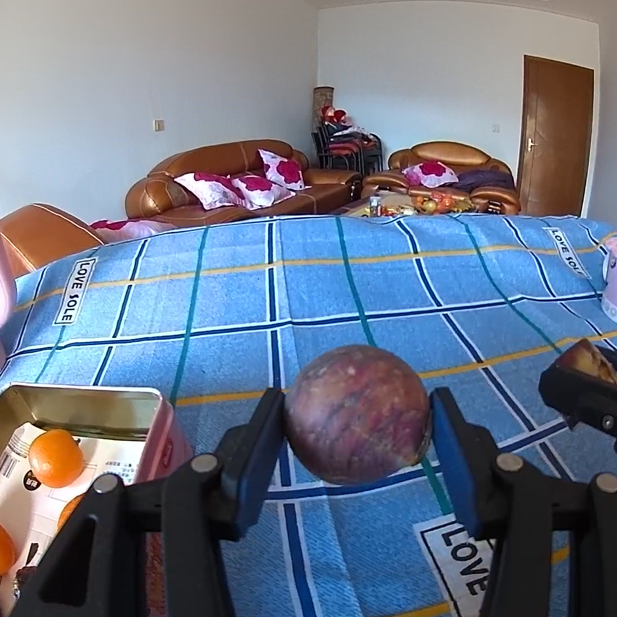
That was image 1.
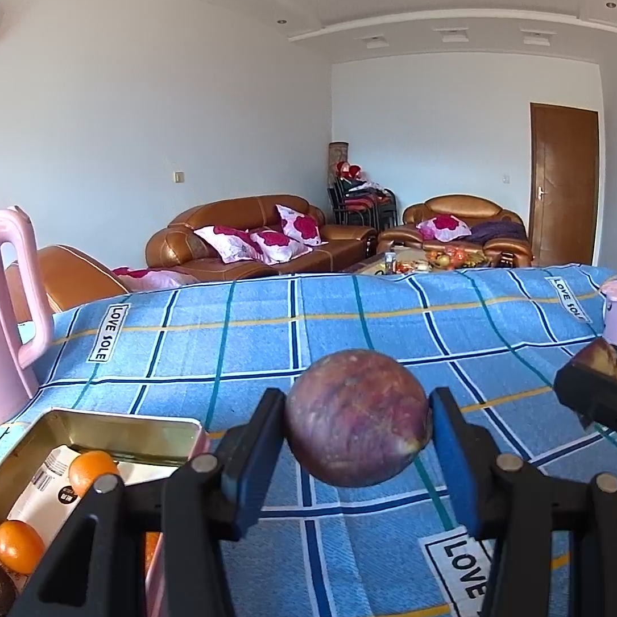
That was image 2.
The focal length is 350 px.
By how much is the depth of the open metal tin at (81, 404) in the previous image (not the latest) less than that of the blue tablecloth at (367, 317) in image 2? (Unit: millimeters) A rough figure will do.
233 mm
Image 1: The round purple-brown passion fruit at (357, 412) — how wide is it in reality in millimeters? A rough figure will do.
about 46 mm
